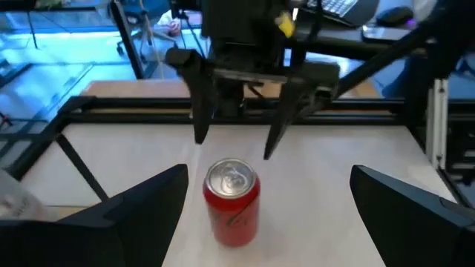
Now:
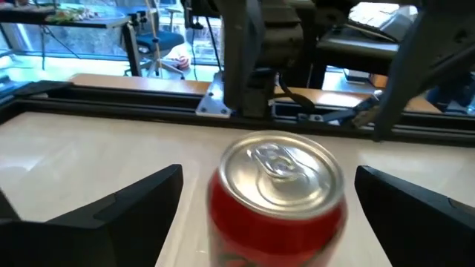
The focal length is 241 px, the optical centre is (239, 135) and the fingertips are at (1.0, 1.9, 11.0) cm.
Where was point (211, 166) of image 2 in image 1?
[205, 154]
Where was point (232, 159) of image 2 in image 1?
[212, 173]
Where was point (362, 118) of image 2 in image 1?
[306, 111]
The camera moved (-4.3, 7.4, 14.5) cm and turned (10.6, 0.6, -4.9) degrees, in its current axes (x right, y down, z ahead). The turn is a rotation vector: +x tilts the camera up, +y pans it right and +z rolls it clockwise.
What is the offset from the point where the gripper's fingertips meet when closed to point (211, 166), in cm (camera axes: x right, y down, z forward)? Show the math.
In image 1: (205, 154)
Lens distortion: small
Corrected for the turn = (205, 154) rotated by (-10.6, -0.6, 4.9) degrees = (198, 197)
Shift in y = 197 − 166 = 31 px
Pixels from centre = 197 − 135 = 62 px
Depth = (focal length × move down − pixels from centre × move ahead) ÷ shift = (241 × 7.4 − 62 × 14.5) ÷ 31 = (1783.4 − 899) ÷ 31 = 884.4 ÷ 31 = 28.5 cm
Right of the camera = (x − centre x) × depth ÷ focal length = (211 − 239) × 28.5 ÷ 241 = -3.3 cm
Down from the camera = (y − centre y) × depth ÷ focal length = (166 − 135) × 28.5 ÷ 241 = 3.7 cm
From the fingertips = (right, down, depth) − fingertips = (-3.3, 3.7, 28.5) − (1.0, 1.9, 11.0) = (-4.3, 1.8, 17.5) cm
Would the fingertips close on that exact spot? no
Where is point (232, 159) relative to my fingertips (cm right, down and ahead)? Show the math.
In image 1: (212, 173)
Lens distortion: small
Corrected for the turn = (212, 173) rotated by (-10.6, -0.6, 4.9) degrees = (203, 218)
Shift in y = 218 − 159 = 59 px
Pixels from centre = 218 − 135 = 83 px
Depth = (focal length × move down − pixels from centre × move ahead) ÷ shift = (241 × 7.4 − 83 × 14.5) ÷ 59 = (1783.4 − 1203.5) ÷ 59 = 579.9 ÷ 59 = 9.8 cm
Right of the camera = (x − centre x) × depth ÷ focal length = (232 − 239) × 9.8 ÷ 241 = -0.3 cm
Down from the camera = (y − centre y) × depth ÷ focal length = (159 − 135) × 9.8 ÷ 241 = 1.0 cm
From the fingertips = (right, down, depth) − fingertips = (-0.3, 1.0, 9.8) − (1.0, 1.9, 11.0) = (-1.3, -0.9, -1.2) cm
Would the fingertips close on that exact spot? maybe
